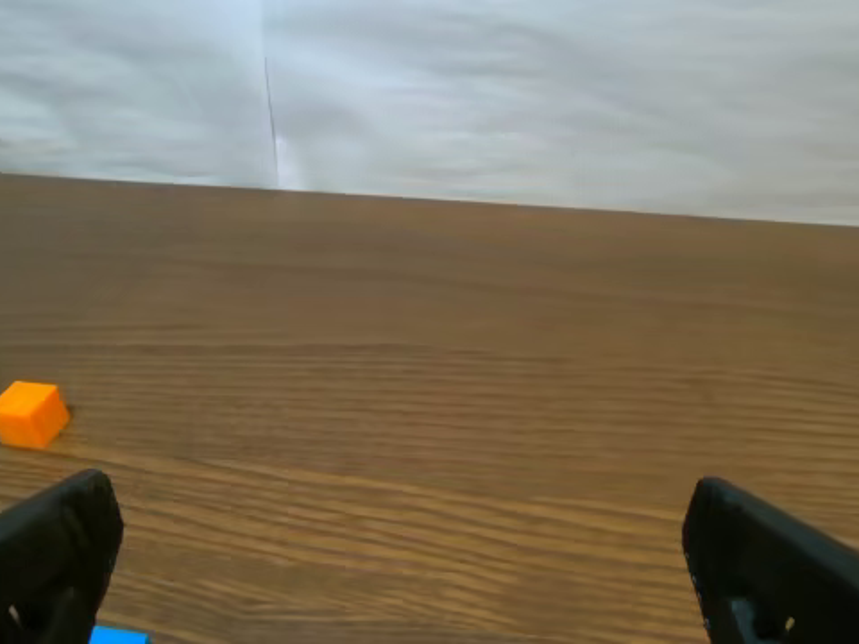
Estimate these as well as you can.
Could you tell me how far to the left or right the small orange cube is from the fingers, in millimeters? Roughly is fine.
=> Around 207 mm left.
Find the depth of the small orange cube. Answer in millimeters. Roughly is fine.
=> Around 318 mm.
